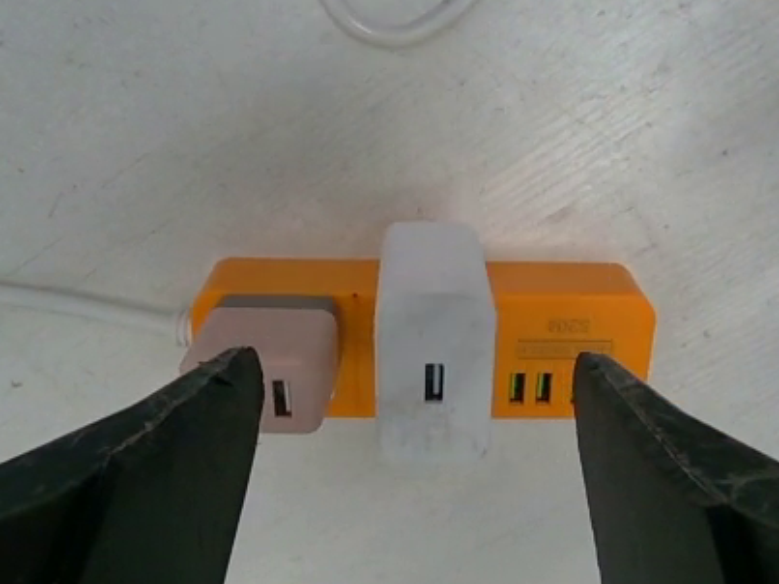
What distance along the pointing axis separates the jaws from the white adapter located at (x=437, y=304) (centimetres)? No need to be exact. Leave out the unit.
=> 4
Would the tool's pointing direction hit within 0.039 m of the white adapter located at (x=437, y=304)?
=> yes
